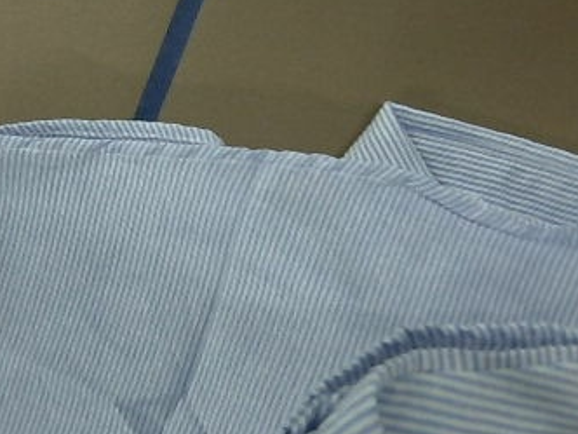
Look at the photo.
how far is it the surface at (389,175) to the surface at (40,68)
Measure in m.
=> 0.148 m
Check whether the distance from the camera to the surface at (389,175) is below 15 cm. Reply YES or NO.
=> NO
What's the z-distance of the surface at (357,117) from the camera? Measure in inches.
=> 12.4 in
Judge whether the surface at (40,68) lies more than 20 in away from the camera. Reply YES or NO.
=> NO
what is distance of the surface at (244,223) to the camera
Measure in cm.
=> 30.5 cm
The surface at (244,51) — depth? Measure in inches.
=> 12.5 in
